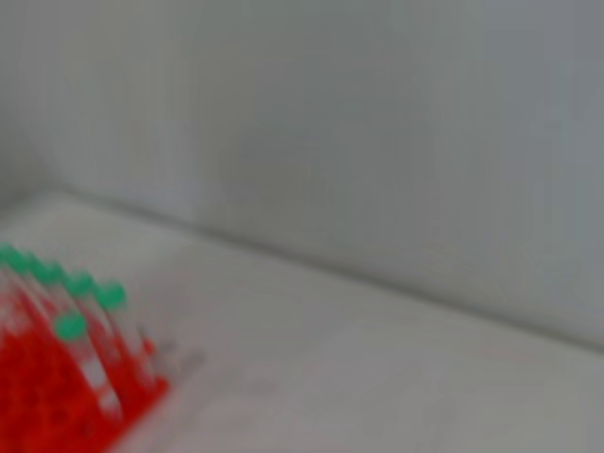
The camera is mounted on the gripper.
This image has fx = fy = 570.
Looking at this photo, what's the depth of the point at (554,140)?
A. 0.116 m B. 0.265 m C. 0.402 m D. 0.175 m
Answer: C.
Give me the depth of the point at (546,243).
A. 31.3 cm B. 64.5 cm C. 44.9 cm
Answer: C.
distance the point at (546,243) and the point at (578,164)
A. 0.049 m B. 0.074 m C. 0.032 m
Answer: B.
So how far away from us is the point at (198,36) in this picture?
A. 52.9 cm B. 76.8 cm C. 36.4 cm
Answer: A.
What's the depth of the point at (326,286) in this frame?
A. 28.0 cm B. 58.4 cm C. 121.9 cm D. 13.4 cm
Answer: B.
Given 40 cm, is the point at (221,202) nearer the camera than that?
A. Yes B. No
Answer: B.
